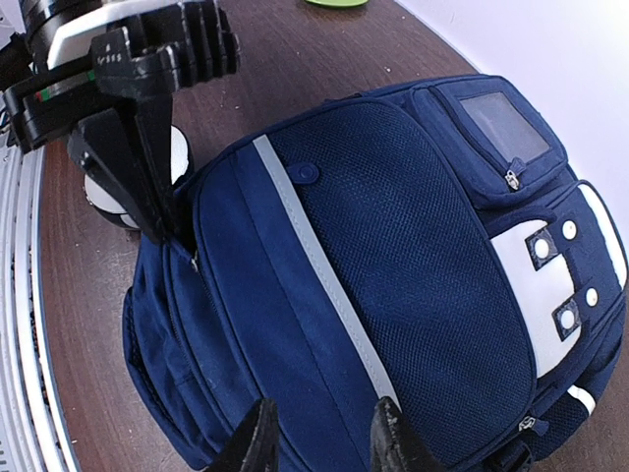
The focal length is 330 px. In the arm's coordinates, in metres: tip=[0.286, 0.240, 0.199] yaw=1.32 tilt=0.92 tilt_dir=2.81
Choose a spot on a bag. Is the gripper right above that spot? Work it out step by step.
Bag: pixel (405, 245)
Spot straight below the gripper: (313, 409)
Gap right in the picture ≈ 0.051 m
Gap up in the picture ≈ 0.085 m
Picture right, in the arm's axes = (cos(yaw), sin(yaw)) = (cos(1.32), sin(1.32)) = (0.248, 0.969)
Picture up, in the arm's axes = (-sin(yaw), cos(yaw)) = (-0.969, 0.248)
Move = gap right * picture right + gap up * picture up = 0.051 * (0.248, 0.969) + 0.085 * (-0.969, 0.248) = (-0.070, 0.070) m
New position = tip + move = (0.286, 0.240) + (-0.070, 0.070) = (0.216, 0.310) m
Distance to move = sqrt((-0.070)^2 + 0.070^2) = 0.099 m
Lined up (within 0.02 m)? 0.099 >= 0.02, so no
